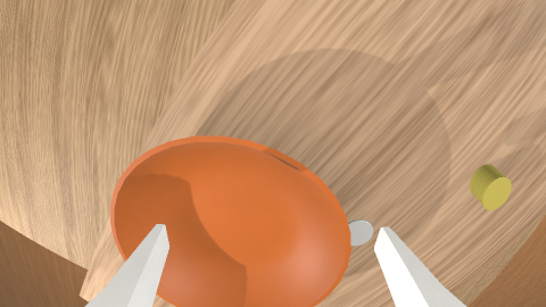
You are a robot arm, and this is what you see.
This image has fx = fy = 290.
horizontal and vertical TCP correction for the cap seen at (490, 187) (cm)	right 14, then up 1
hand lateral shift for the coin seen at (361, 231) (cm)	right 6
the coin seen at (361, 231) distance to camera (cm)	19
